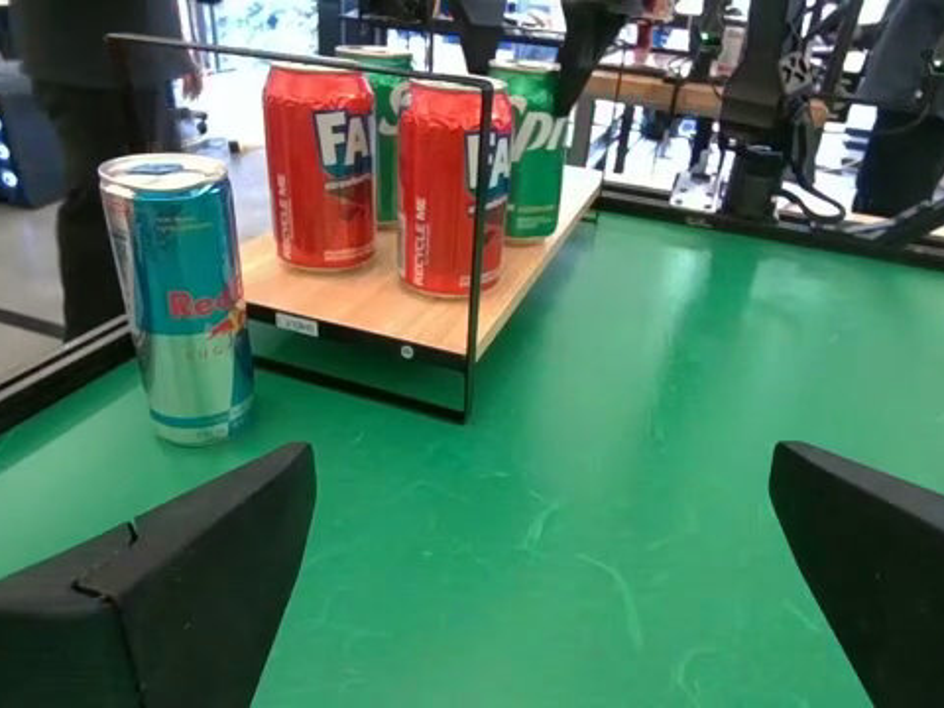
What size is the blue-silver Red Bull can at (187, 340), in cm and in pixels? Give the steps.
Actual size ≈ 14.1 cm
Edges: (162, 154), (201, 443)
Apparent size = √((201 - 162)² + (443 - 154)²) = 292 px
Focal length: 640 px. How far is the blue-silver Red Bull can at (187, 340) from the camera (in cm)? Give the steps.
Depth = focal length × actual size / apparent size = 640 × 14.1 / 292 = 30.9 cm
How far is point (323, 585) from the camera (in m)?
0.266
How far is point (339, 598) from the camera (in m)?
0.261
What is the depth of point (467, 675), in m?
0.237
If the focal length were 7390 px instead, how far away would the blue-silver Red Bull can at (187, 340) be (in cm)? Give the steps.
Depth = focal length × actual size / apparent size = 7390 × 14.1 / 292 = 356.8 cm
